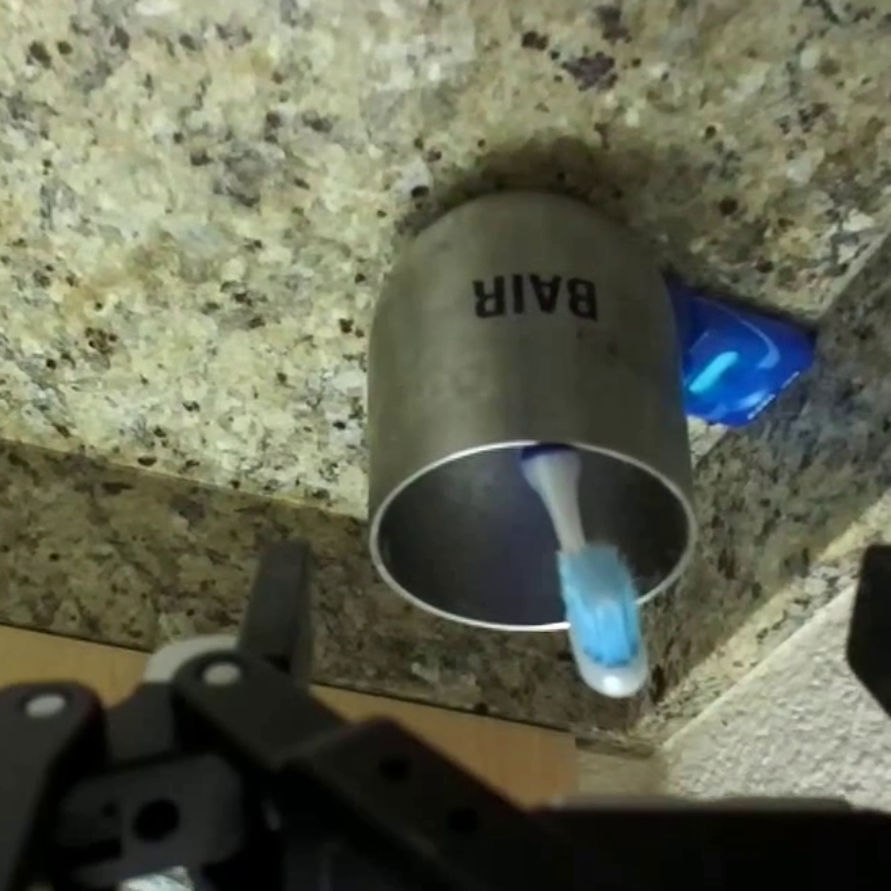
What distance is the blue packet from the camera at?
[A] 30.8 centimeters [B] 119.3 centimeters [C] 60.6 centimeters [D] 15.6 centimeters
A
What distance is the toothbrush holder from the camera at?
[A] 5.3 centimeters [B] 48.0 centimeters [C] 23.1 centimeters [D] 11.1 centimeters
C
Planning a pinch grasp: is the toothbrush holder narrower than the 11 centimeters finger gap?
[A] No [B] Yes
B
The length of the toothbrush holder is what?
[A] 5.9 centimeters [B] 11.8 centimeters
B
